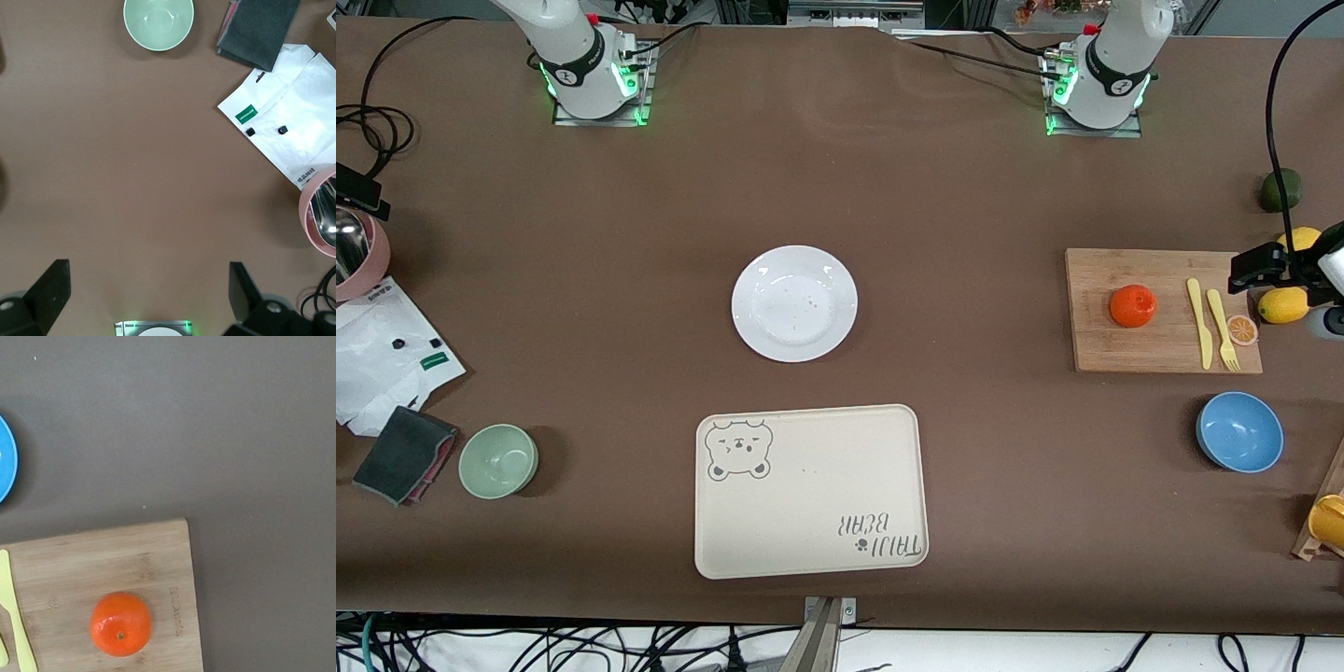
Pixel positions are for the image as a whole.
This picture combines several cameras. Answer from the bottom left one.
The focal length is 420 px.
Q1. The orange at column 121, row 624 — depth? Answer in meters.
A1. 0.484 meters

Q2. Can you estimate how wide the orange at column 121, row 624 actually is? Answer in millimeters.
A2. 72 millimeters

